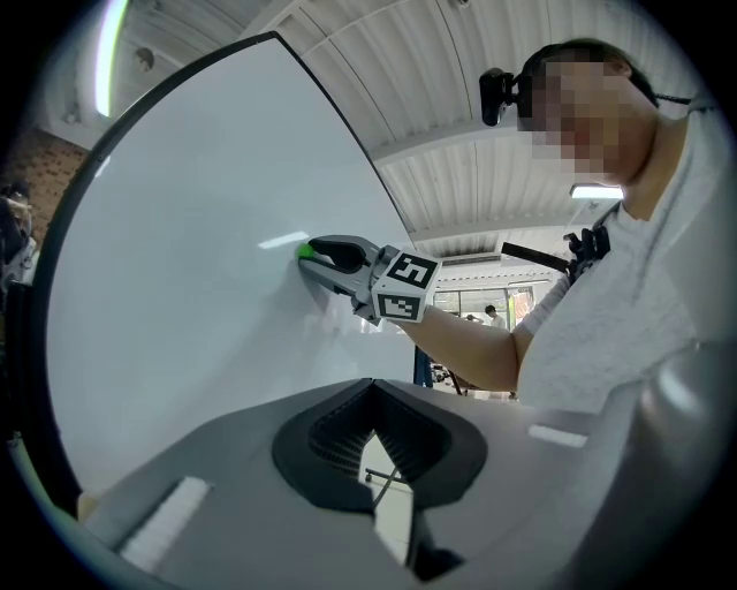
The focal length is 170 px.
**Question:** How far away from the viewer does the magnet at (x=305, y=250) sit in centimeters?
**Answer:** About 25.6 centimeters.

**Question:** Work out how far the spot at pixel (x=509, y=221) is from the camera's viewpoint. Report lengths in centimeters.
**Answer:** About 213.8 centimeters.

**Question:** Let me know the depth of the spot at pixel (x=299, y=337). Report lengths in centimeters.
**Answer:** About 27.4 centimeters.

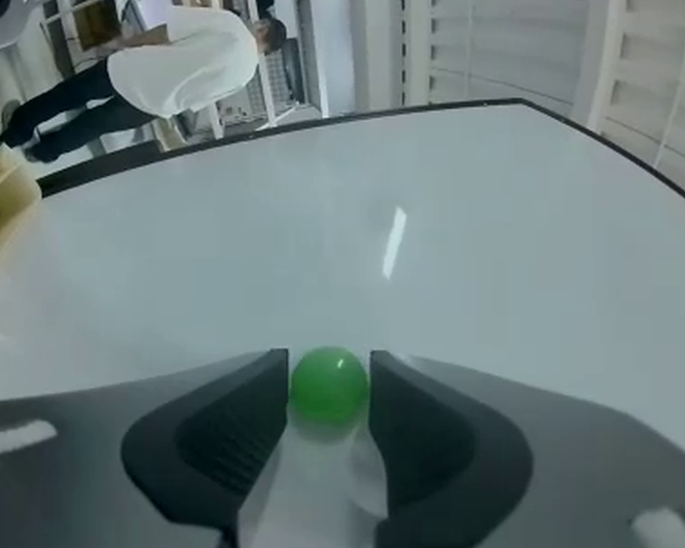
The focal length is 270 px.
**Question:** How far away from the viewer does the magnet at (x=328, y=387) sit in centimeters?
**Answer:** About 10.4 centimeters.

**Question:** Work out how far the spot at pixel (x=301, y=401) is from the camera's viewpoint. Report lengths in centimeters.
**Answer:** About 10.6 centimeters.

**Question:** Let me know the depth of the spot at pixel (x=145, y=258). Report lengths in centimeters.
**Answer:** About 17.3 centimeters.

